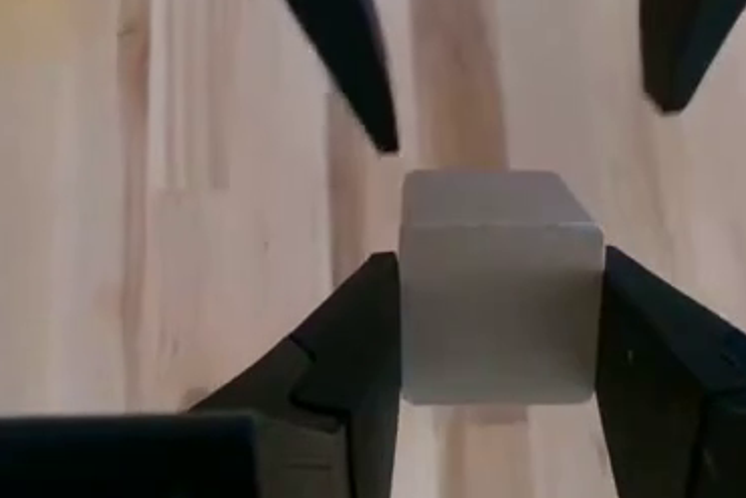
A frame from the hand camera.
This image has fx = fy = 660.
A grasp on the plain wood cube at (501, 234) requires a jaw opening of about 1 inch.
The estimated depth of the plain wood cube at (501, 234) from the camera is 4 inches.
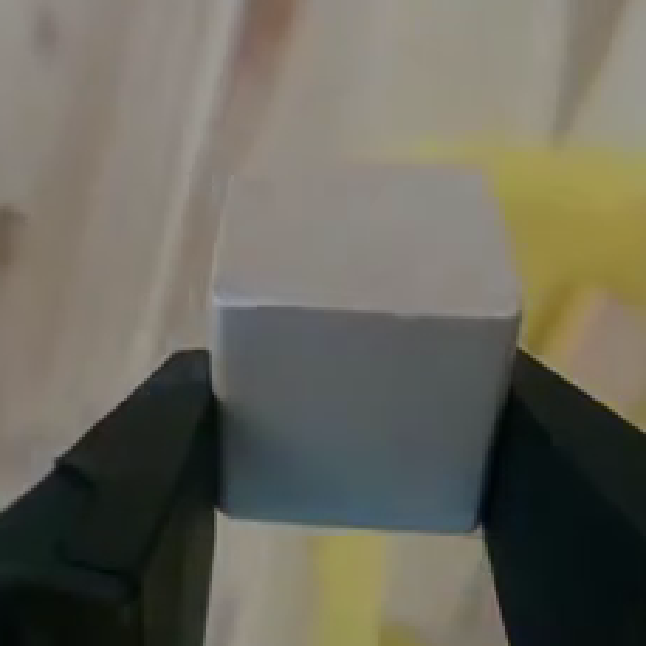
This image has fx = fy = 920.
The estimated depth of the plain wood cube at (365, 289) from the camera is 3 inches.
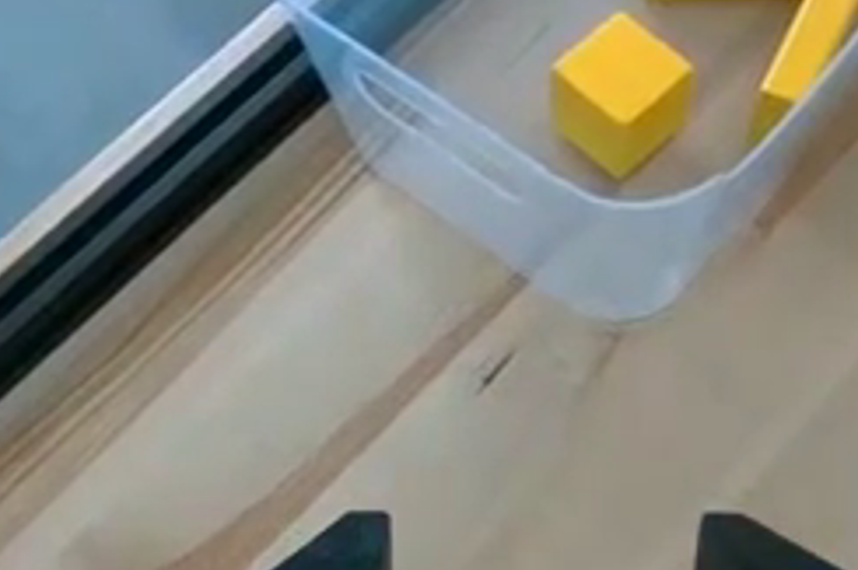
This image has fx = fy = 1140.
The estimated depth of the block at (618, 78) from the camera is 13 inches.
